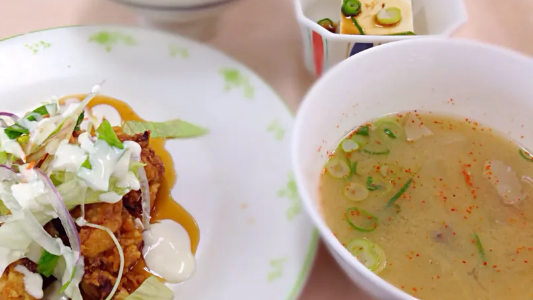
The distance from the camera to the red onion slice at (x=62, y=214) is 331mm.
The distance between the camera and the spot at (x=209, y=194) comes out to 369mm.
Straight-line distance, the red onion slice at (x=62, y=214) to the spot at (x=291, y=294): 125mm.
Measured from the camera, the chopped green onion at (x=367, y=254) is 296mm away.
